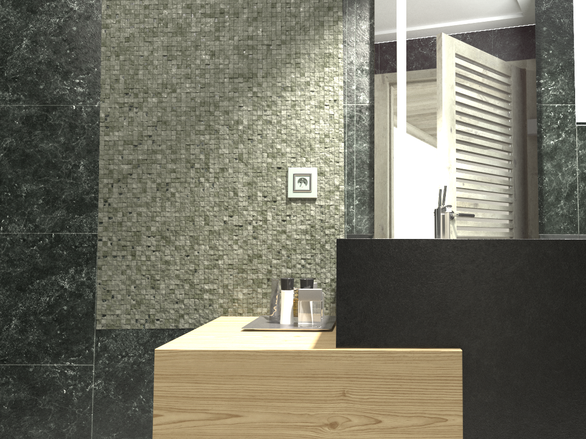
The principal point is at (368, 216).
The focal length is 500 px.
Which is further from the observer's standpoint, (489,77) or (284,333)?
(489,77)

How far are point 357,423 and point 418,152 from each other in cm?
110

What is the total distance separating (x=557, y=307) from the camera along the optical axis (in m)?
1.48

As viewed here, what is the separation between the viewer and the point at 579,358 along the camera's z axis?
1.47m

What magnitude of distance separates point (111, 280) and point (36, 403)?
593 mm

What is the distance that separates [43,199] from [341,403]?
1.59 meters

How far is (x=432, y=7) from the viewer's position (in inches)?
83.2

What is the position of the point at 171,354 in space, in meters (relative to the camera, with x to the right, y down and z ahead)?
(-0.57, 0.40, 1.45)

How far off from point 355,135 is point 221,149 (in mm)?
573

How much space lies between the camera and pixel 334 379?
1.44m

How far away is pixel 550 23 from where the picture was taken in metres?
2.15

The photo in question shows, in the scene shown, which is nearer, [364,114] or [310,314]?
[364,114]

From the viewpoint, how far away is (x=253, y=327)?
70.1 inches

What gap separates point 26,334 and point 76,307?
0.78ft

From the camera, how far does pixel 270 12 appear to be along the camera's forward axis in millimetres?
2159

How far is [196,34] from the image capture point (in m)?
2.16

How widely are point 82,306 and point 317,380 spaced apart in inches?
48.9

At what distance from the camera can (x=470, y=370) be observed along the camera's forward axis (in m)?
1.47

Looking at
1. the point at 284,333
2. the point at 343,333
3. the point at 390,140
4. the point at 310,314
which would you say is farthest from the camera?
the point at 310,314

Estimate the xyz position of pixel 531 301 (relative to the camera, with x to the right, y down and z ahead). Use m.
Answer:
(0.48, 0.25, 1.48)

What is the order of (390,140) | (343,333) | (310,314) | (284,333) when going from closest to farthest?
(343,333) < (284,333) < (390,140) < (310,314)

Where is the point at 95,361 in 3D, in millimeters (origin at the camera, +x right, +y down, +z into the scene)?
(-1138, 609, 2086)
